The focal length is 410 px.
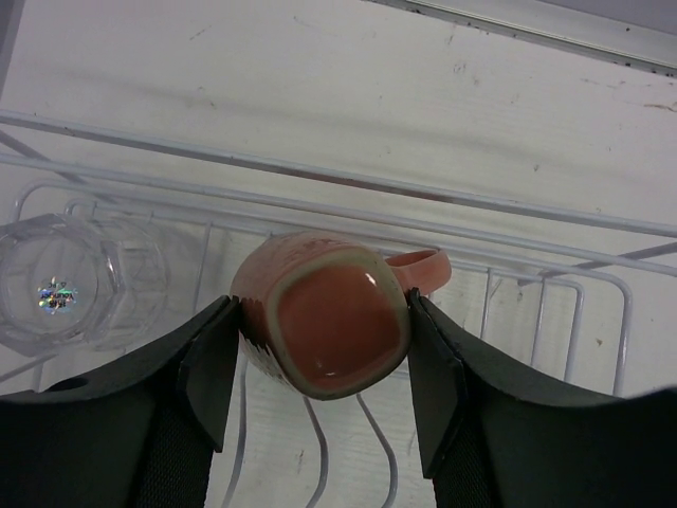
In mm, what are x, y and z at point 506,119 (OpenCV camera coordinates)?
(95, -81, 241)

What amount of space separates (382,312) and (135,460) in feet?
0.240

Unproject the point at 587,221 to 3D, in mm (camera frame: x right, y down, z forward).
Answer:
(143, -21, 242)

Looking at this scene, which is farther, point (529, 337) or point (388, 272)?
point (529, 337)

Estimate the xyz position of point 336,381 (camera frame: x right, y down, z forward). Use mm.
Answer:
(-2, 37, 122)

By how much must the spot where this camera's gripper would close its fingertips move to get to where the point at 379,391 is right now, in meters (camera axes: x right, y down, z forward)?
(0.028, 0.051, 0.085)

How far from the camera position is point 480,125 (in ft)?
0.790

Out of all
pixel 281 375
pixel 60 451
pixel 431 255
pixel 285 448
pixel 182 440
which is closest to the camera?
pixel 60 451

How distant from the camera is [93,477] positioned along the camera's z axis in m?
0.073

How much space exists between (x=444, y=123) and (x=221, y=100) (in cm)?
13.0

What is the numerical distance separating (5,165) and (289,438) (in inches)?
8.70

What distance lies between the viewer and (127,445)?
3.06 inches

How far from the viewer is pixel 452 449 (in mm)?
98

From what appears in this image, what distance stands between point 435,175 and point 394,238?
0.044 metres

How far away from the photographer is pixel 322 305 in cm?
12.1

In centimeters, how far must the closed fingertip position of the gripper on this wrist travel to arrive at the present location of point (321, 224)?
9.7

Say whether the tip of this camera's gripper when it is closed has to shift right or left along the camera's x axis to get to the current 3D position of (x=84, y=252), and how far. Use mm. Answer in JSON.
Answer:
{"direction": "left", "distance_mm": 80}

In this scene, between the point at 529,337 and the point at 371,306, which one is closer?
the point at 371,306

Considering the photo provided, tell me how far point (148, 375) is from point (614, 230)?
0.843ft

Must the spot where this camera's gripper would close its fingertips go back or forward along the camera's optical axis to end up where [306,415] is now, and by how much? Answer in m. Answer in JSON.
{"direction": "forward", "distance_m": 0.083}

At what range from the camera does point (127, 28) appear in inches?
9.23

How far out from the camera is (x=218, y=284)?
23.0cm

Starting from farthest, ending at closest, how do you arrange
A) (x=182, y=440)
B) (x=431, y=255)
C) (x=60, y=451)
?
(x=431, y=255) → (x=182, y=440) → (x=60, y=451)

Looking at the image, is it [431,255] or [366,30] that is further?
[366,30]

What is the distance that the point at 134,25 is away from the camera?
0.235m

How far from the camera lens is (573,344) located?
23.8 centimetres

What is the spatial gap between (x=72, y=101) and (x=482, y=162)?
0.780 feet
